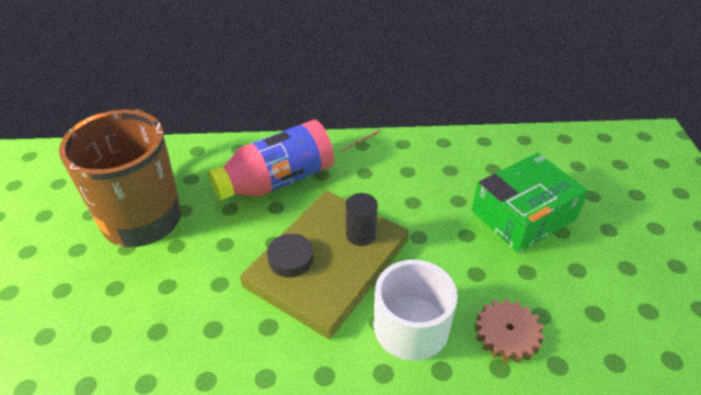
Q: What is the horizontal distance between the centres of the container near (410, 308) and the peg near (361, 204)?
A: About 9.4cm.
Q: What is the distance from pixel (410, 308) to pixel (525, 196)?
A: About 14.7cm.
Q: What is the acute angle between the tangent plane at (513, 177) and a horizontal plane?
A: About 0 deg.
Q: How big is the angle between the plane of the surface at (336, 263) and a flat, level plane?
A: About 0 deg.
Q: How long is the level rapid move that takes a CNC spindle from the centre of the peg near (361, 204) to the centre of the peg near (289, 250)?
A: About 6.7cm.
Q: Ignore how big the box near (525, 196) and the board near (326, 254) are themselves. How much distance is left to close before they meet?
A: About 7.4cm.
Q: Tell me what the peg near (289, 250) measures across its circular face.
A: About 3.9cm.
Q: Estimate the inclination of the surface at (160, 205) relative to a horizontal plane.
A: About 87 deg.
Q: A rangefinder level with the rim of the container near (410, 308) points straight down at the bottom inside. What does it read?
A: About 4.4cm.
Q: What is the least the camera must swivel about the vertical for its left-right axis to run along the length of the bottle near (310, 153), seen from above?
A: About 32 deg.
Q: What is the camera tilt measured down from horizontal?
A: About 45 deg.
